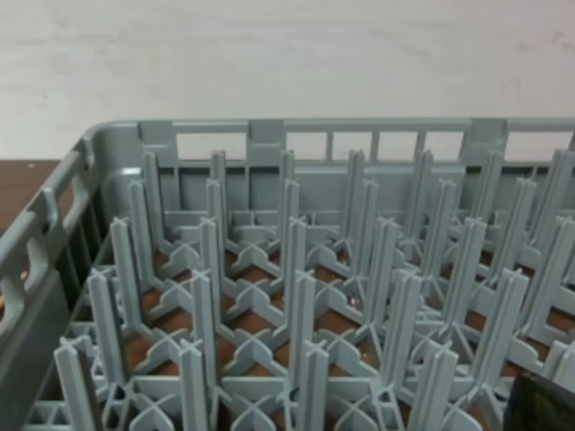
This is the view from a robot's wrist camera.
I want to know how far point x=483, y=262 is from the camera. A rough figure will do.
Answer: Approximately 44 centimetres.
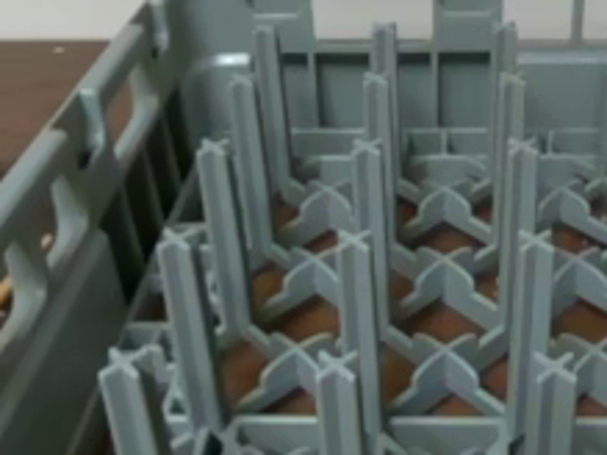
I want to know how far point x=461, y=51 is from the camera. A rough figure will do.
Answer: Approximately 44 centimetres.
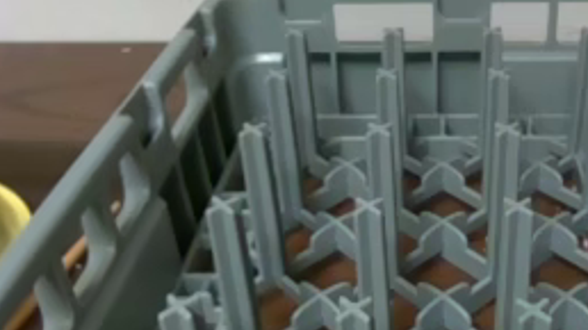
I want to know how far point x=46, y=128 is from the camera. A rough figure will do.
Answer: Approximately 53 centimetres.
